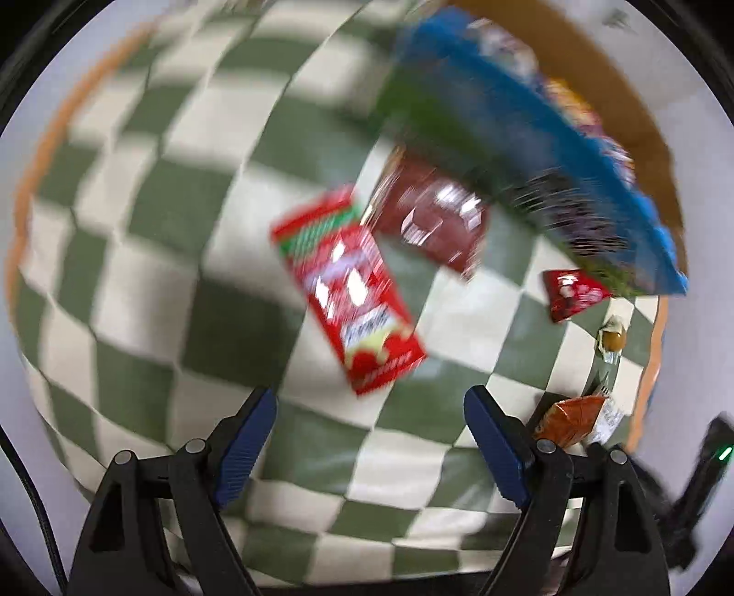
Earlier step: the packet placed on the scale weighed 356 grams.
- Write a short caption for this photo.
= A two-fingered gripper hovers over several wrapped snacks beside an open box.
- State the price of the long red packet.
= I can't tell its price from the photo.
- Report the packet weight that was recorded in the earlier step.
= The recorded weight was 356 grams.
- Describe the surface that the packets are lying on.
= A green-and-white checkered surface
- camera to the dark red packet at [431, 220] distance pls
[millimeters]
= 180
